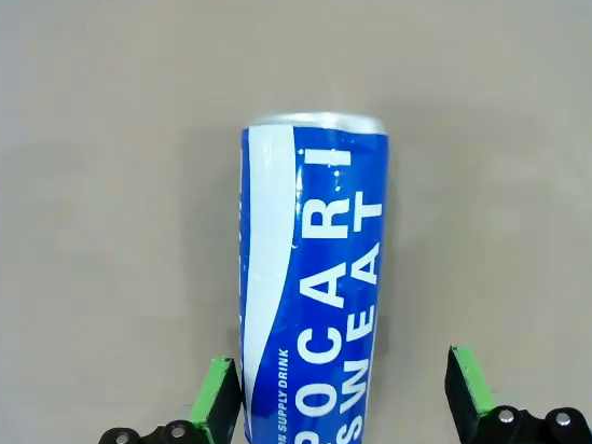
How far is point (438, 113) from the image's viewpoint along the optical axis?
17.4 cm

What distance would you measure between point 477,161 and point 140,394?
8.59 inches

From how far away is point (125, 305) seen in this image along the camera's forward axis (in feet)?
0.62

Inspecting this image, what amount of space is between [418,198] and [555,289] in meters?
0.09

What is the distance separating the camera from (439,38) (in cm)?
16.6

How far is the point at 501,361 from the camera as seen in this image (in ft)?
0.61

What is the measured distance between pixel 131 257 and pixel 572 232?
0.23m

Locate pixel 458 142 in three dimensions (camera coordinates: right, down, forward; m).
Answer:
(0.078, -0.039, 0.176)

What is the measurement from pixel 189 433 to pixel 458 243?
0.495 feet

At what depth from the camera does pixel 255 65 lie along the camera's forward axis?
0.17 metres

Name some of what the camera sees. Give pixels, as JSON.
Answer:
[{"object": "blue-and-white drink can", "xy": [311, 294]}]

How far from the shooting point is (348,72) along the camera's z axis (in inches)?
6.73

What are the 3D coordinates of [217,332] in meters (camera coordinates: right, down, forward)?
(-0.039, 0.055, 0.188)

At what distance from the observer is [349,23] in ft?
0.55

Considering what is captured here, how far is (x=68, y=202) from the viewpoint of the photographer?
0.595ft
